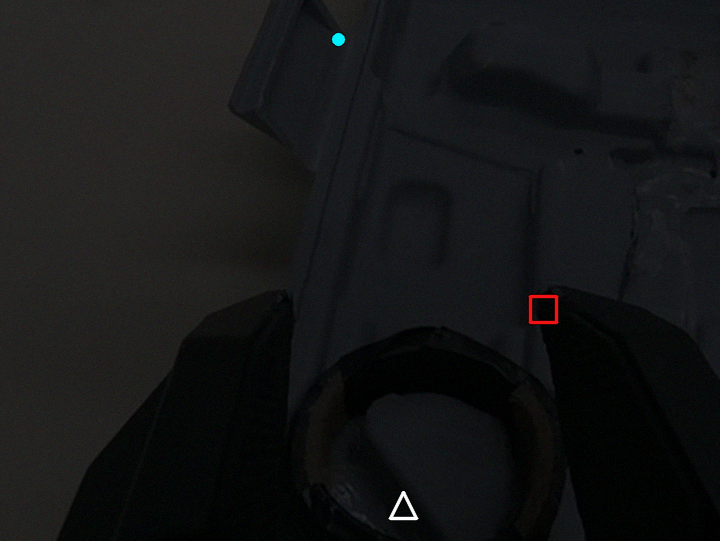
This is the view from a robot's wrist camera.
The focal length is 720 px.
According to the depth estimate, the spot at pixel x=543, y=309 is 9.5 cm from the camera.
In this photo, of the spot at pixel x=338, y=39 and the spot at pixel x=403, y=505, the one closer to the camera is the spot at pixel x=403, y=505.
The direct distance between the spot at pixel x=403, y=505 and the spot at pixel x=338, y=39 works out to 9.5 cm.
